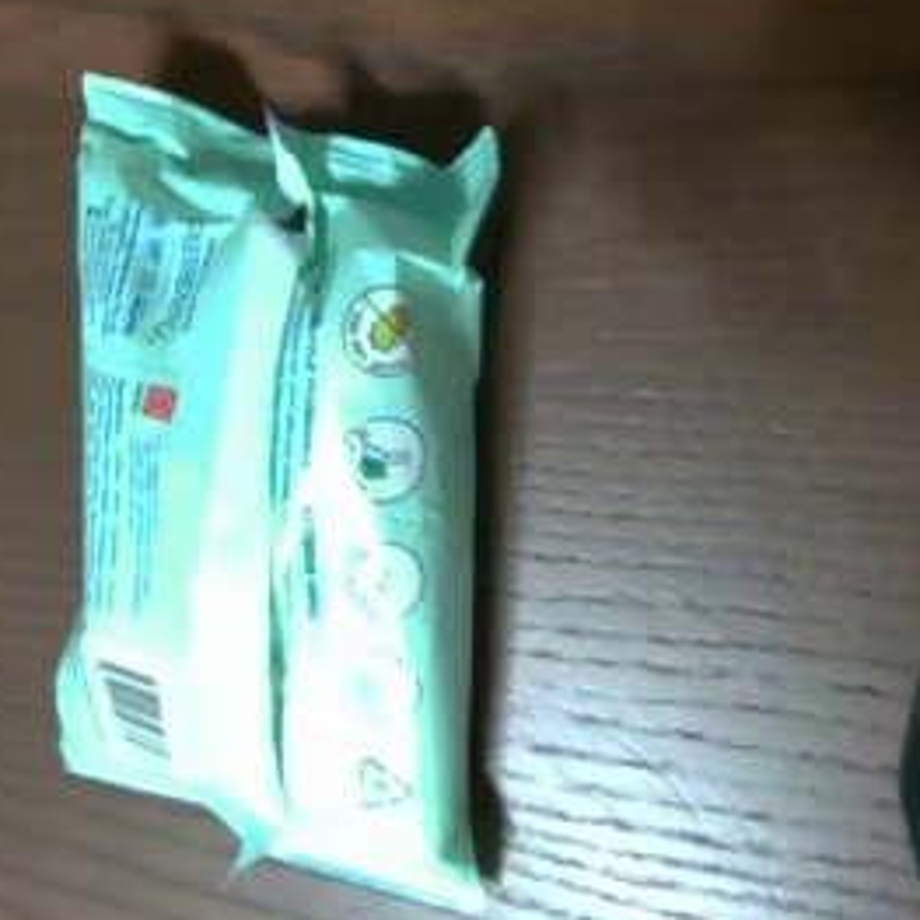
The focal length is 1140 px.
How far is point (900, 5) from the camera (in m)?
0.160
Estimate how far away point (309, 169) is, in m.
0.174
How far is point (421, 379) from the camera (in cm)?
17.1
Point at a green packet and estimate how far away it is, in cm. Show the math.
Pixel: (264, 673)
Edge pixels: (268, 853), (300, 133)
Size in pixels = sqrt((300 - 268)**2 + (853 - 133)**2) = 721 px
Actual size ~ 12.3 cm
Distance = focal length * actual size / size in pixels = 1140 * 12.3 / 721 = 19.4 cm
